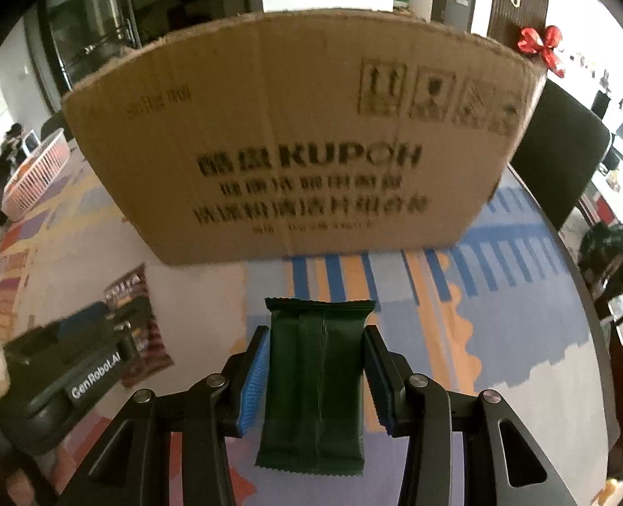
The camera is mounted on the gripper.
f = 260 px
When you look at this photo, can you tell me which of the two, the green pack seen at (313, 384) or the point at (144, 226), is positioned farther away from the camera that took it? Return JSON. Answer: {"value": "point at (144, 226)"}
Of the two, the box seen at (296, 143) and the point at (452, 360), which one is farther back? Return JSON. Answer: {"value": "point at (452, 360)"}
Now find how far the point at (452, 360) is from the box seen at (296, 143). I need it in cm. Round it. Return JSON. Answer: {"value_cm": 17}
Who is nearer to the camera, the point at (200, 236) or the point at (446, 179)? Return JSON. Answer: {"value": "point at (446, 179)"}
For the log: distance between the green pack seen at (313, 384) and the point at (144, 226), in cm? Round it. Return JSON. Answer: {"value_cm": 15}
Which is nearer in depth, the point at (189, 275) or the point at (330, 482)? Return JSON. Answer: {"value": "point at (330, 482)"}
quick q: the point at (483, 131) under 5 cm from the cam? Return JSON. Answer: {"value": false}
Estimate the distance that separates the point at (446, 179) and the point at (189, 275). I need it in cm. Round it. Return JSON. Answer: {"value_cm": 20}
